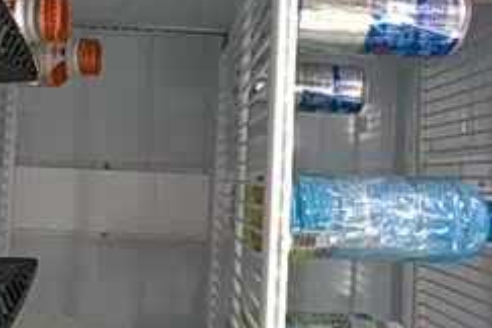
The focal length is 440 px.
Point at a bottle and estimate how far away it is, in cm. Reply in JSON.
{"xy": [424, 219], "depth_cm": 30.7}
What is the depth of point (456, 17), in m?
0.302
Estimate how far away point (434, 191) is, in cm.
31.5
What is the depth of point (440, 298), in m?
0.546
